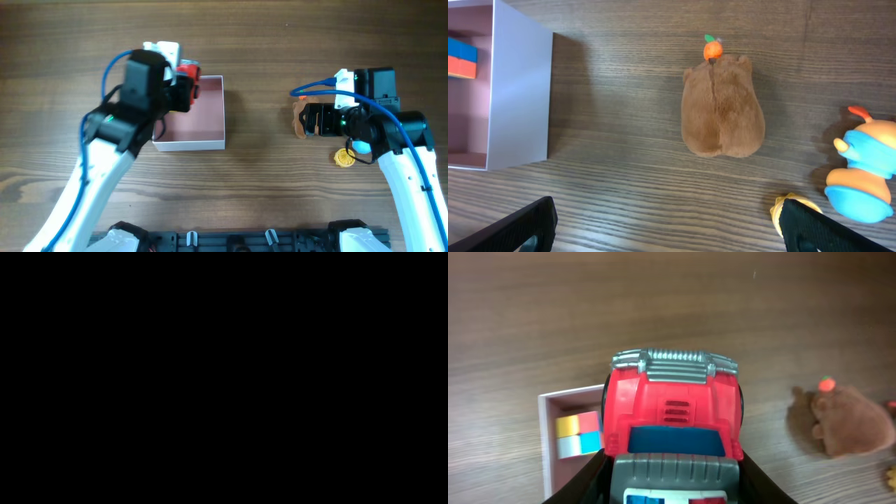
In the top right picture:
- How far across, left or right, is the container @ [518, 98] from the jaws, in inches? Tell me briefly.
- Best guess: 7.3 in to the left.
- Ignoring left-right and up-down, how far ahead of the fingers along the gripper's pointing direction is the container @ [518, 98], in inches? Tell me briefly.
- 7.5 in more.
